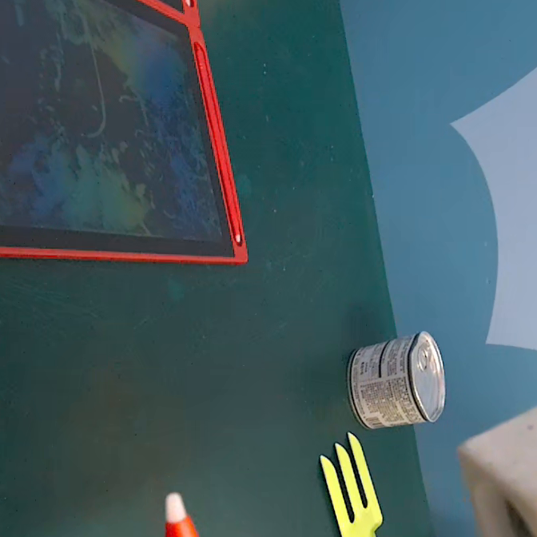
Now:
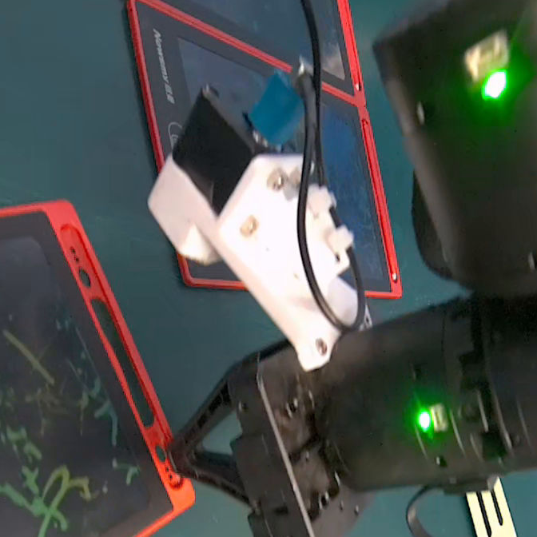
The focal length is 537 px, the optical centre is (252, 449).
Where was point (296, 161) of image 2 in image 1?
moved
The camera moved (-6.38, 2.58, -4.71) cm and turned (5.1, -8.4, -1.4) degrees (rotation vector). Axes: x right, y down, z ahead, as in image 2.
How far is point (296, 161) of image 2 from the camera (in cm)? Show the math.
Same point in image 1: it moved, so can't triangulate
Depth: about 18.4 cm
